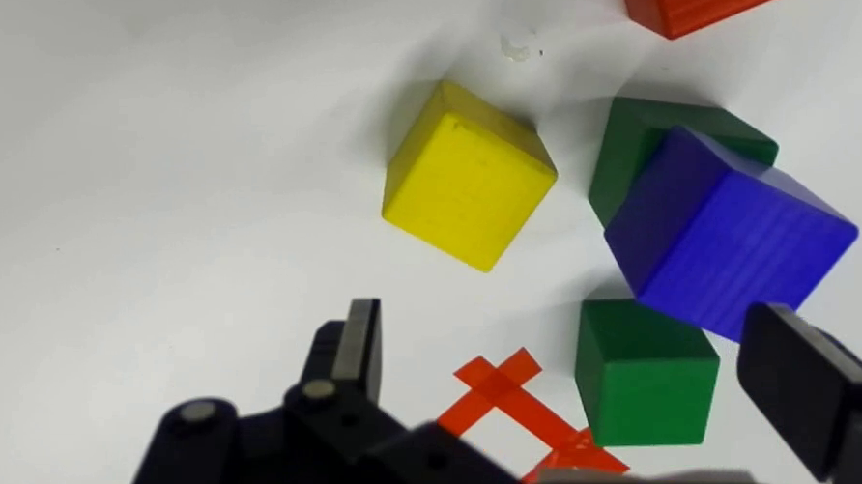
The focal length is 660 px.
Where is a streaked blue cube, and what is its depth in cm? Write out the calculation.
Location: (727, 239)
Endpoints: (634, 184), (803, 300)
Size in the image = √((803 - 634)² + (300 - 184)²) = 205 px
Physical size ≈ 6.6 cm
Depth = focal length · physical size / size in the image = 660 · 6.6 / 205 = 21.2 cm
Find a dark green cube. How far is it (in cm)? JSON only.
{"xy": [649, 359], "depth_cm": 28.3}
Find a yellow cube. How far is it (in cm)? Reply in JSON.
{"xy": [473, 174], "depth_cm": 24.2}
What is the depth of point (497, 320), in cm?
33.1
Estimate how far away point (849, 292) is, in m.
0.323
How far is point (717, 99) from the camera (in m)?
0.280
